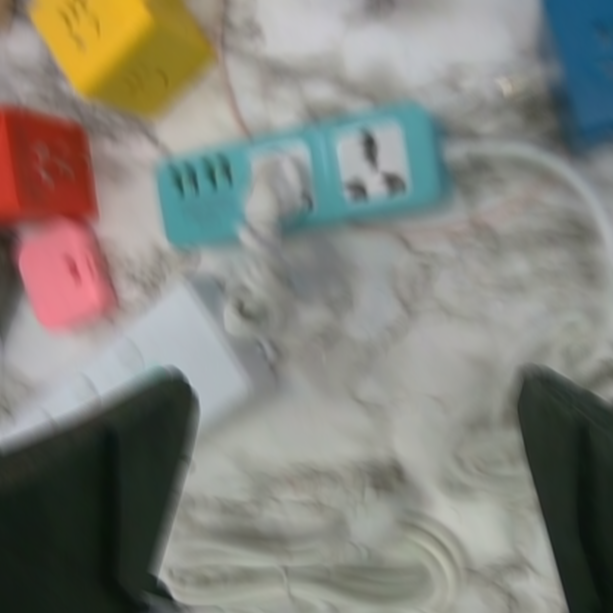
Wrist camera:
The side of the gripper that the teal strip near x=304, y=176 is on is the left.
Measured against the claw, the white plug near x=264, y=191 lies left.
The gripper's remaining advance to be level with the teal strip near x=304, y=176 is 0.157 metres.
